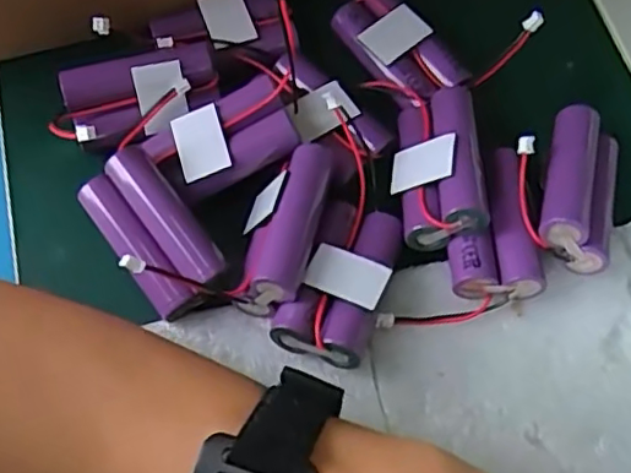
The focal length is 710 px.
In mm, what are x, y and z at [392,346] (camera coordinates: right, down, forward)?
(30, 43, 279)

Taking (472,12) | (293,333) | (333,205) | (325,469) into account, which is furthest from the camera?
(472,12)

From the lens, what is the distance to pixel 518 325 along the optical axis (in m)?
0.287

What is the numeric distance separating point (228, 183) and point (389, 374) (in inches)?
4.00

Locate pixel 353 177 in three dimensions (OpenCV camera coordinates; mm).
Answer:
(16, -25, 303)

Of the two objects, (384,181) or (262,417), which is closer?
(262,417)

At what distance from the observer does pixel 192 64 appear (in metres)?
0.309

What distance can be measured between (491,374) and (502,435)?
23 millimetres

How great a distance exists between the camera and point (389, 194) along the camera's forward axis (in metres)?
0.301

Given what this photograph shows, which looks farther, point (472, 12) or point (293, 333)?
point (472, 12)

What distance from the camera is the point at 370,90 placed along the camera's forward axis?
329mm

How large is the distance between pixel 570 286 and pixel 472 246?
0.046m

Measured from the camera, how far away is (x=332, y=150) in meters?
0.298

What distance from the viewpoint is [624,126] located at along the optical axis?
33.2 centimetres

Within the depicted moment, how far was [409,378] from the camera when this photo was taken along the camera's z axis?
27.6cm

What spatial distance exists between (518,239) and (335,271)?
74 millimetres

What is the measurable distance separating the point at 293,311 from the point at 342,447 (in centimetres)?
6.7

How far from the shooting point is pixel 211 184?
29.4cm

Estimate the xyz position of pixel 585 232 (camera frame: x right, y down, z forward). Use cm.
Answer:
(10.4, -0.2, 28.0)

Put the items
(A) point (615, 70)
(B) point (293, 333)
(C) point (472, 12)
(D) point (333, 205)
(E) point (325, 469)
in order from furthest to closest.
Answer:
(C) point (472, 12), (A) point (615, 70), (D) point (333, 205), (B) point (293, 333), (E) point (325, 469)

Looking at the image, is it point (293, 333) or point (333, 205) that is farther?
point (333, 205)

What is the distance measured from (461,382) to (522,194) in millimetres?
79

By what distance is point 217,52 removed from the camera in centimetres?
32.2
